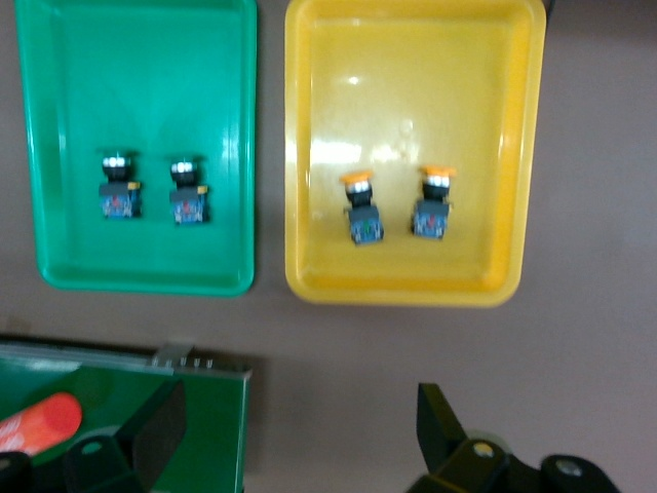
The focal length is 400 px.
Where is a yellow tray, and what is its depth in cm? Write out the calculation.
Location: (400, 86)
Edges: (285, 153), (532, 153)
Apparent size = 532 - 285 = 247 px
Actual size ~ 26.6 cm
Distance = focal length * actual size / apparent size = 400 * 26.6 / 247 = 43.1 cm
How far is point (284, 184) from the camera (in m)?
0.442
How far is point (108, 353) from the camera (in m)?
0.455
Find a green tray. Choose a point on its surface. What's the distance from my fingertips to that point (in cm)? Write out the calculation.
Where the fingertips would meet: at (304, 392), depth ~ 16.4 cm
Green tray: at (151, 77), depth ~ 44.5 cm
Ahead = object depth - fingertip depth = 44.5 - 16.4 = 28.1 cm
Right of the fingertips ~ -19.2 cm
Down from the fingertips ~ -25.2 cm
Straight-line distance = sqrt(ahead**2 + right**2 + down**2) = sqrt(28.1**2 + (-19.2)**2 + (-25.2)**2) = 42.3 cm
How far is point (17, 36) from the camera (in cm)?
42.2
